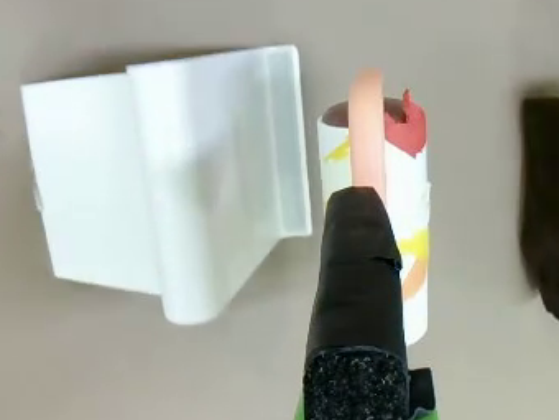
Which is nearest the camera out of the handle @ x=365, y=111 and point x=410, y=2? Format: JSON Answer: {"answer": "handle @ x=365, y=111"}
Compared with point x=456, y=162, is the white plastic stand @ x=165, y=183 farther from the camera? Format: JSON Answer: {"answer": false}
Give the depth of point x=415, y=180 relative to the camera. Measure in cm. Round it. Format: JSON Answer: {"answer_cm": 23}
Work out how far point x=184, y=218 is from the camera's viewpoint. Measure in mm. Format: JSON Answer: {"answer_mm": 238}
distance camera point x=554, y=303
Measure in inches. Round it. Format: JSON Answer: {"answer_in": 15}
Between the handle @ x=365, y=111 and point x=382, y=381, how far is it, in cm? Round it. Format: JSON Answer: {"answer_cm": 11}
